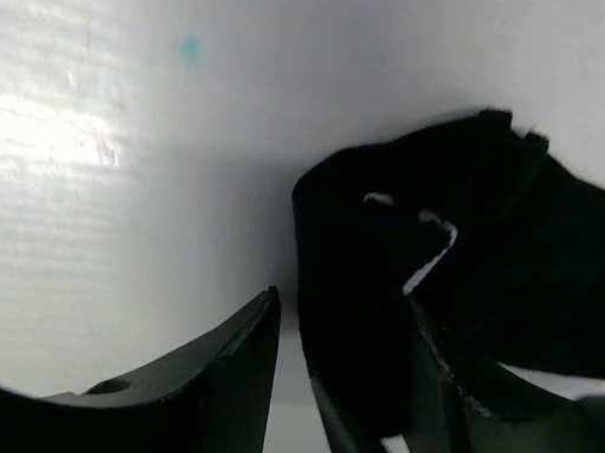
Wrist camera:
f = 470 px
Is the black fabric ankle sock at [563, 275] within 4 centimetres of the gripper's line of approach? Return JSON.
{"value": false}
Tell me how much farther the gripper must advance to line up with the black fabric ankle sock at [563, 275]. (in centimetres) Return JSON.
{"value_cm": 2.2}
